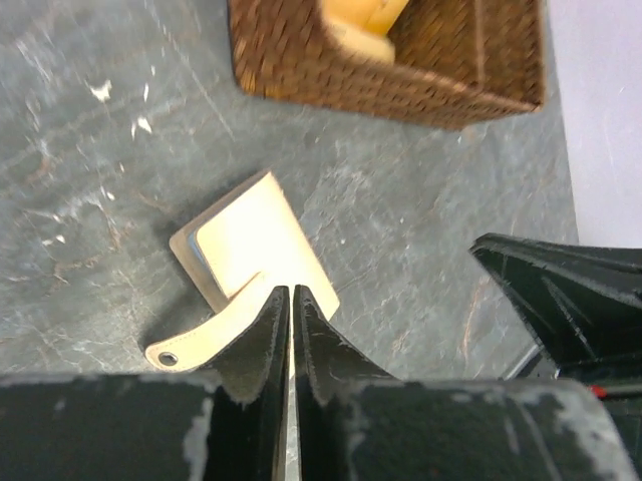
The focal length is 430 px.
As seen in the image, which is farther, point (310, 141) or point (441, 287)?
point (441, 287)

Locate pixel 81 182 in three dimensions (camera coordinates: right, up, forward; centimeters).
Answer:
(-11.6, 2.8, 20.2)

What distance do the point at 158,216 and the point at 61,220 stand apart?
0.047 m

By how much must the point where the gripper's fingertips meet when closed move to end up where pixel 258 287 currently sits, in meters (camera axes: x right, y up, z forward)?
(-0.024, -0.006, 0.086)

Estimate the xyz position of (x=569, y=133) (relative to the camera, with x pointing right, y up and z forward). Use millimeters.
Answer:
(361, 156, 647)

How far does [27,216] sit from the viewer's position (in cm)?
18.7

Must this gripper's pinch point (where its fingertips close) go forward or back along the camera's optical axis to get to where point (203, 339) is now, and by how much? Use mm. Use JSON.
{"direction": "forward", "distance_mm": 67}

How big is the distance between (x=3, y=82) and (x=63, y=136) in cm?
3.1

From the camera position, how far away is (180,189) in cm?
23.6

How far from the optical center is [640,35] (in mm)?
561

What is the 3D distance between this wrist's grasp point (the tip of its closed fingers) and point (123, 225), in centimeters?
11.6

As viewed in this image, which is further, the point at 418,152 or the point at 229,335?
the point at 418,152

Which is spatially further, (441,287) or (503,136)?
(503,136)

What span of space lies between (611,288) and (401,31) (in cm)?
24.2

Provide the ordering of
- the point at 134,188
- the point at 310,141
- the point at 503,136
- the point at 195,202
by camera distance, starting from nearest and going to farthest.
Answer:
1. the point at 134,188
2. the point at 195,202
3. the point at 310,141
4. the point at 503,136

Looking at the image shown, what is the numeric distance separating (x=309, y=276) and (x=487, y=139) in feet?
0.978

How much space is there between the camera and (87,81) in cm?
20.4

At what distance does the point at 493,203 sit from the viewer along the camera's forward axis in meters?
0.476

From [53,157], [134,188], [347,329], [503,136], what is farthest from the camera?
[503,136]

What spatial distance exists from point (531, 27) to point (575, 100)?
310 millimetres

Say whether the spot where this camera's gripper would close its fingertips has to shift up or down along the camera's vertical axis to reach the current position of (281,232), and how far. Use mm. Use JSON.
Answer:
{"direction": "up", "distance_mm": 23}

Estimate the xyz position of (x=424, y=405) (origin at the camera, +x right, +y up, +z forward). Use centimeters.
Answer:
(0.8, -1.2, 3.3)

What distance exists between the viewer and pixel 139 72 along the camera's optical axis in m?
0.221

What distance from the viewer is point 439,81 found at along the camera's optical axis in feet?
0.884

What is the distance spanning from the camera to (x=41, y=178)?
19.1 cm

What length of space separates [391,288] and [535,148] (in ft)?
1.050

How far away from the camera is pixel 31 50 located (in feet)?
0.617
